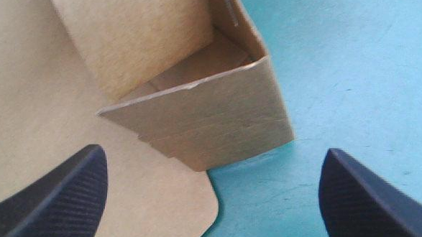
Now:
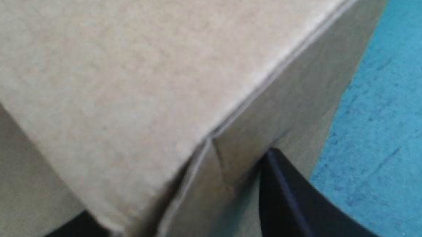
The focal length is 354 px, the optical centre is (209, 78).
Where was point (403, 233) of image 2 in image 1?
out of view
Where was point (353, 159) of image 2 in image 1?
out of view
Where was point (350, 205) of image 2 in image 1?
out of view
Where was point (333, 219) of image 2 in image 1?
on the gripper
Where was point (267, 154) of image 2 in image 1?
on the gripper
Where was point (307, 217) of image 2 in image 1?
on the gripper
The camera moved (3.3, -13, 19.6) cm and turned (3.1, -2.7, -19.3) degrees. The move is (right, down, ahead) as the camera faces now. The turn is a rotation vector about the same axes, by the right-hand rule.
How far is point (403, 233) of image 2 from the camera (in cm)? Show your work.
In image 1: out of view, so can't triangulate
Depth ≈ 21.5 cm
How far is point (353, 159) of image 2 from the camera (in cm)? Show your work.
In image 1: out of view, so can't triangulate
Depth ≈ 23.9 cm
